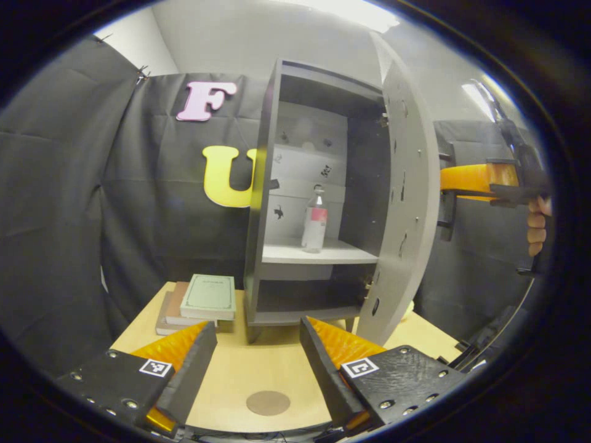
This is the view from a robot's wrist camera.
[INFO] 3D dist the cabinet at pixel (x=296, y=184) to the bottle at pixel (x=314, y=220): 26 centimetres
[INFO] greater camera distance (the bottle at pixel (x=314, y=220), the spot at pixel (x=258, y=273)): the bottle at pixel (x=314, y=220)
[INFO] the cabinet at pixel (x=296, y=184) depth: 75 centimetres
